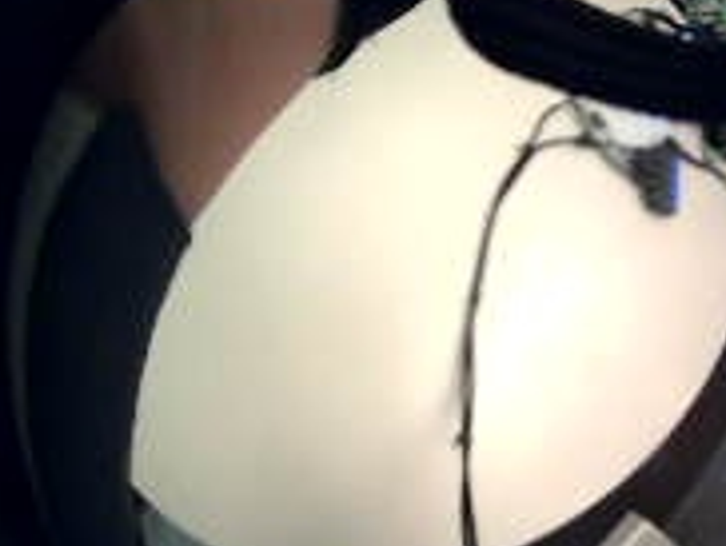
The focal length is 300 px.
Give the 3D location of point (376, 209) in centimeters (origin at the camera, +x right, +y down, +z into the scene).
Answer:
(1.0, -5.2, 25.5)

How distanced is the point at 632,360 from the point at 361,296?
0.840 feet

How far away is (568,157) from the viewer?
0.792 feet

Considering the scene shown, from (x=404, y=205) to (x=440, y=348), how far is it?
12.1 centimetres

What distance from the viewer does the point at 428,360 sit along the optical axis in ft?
0.754

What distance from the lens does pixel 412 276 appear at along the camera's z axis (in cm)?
24.1

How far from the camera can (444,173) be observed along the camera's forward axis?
248mm

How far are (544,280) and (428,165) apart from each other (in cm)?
14.3

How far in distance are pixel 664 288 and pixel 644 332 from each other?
56mm

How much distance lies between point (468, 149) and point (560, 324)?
177 millimetres

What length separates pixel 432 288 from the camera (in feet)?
0.777

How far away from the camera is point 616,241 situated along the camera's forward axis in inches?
8.46

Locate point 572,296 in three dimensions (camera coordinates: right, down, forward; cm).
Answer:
(17.7, 1.9, 21.7)

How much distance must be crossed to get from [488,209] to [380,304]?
0.388ft

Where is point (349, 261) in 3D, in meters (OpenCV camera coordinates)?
(-0.012, -0.010, 0.254)

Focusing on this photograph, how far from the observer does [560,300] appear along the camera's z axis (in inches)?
8.62

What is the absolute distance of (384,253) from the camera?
24.9 centimetres

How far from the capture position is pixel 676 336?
7.27 inches
